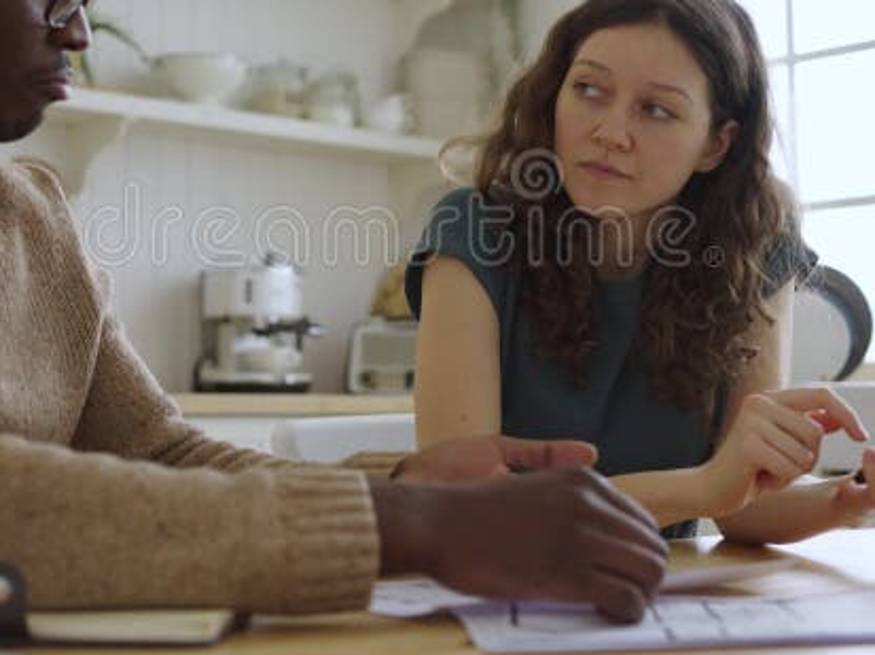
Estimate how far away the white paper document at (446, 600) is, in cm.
89.1
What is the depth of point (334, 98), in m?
3.662
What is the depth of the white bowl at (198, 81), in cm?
341.4
